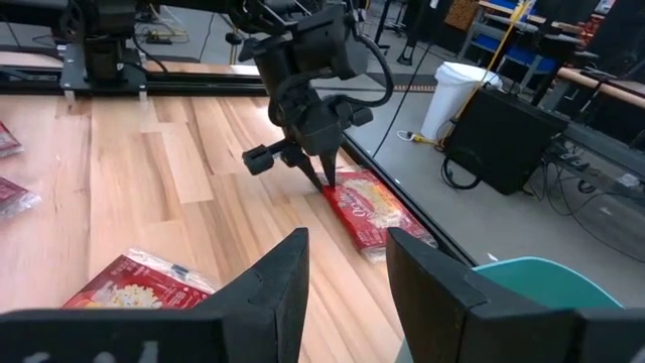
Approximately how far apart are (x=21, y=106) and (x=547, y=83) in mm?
2797

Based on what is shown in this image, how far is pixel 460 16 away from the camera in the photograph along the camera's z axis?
15.411 ft

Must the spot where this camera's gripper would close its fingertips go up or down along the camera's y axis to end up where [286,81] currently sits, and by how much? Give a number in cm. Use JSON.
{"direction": "up", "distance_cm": 13.9}

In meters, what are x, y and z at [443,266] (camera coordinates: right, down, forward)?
(0.029, 0.019, 0.076)

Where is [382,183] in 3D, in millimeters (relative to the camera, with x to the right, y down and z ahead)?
(100, 0, 520)

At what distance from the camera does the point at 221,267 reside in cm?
33.8

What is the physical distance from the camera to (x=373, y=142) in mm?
2459

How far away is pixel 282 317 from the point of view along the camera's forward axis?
0.201 ft

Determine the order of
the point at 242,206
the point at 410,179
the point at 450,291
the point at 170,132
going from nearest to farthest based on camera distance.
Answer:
the point at 450,291
the point at 242,206
the point at 170,132
the point at 410,179

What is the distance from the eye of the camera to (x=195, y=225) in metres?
0.375

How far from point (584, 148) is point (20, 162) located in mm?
2674

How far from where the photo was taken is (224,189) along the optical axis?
1.437 ft

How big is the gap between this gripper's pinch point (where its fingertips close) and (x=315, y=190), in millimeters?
372

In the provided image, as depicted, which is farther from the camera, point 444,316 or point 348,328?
point 348,328

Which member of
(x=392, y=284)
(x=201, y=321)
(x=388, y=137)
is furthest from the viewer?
(x=388, y=137)

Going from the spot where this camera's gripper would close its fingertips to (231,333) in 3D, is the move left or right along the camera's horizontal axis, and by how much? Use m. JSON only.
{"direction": "left", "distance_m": 0.020}

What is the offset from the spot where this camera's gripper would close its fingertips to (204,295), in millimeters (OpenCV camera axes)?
(-117, 85, 190)

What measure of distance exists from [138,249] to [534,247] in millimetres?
2090

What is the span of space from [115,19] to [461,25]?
206.28 inches

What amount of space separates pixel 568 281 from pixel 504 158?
216.0 centimetres

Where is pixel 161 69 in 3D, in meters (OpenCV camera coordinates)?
(-0.320, -0.231, 0.657)

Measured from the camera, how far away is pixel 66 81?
524 millimetres

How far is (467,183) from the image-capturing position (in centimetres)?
223.2

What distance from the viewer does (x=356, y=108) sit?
17.31 inches

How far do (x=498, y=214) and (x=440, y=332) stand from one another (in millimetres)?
2258

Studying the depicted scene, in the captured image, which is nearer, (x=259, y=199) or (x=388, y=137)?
(x=259, y=199)

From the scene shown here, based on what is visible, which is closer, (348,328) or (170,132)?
(348,328)
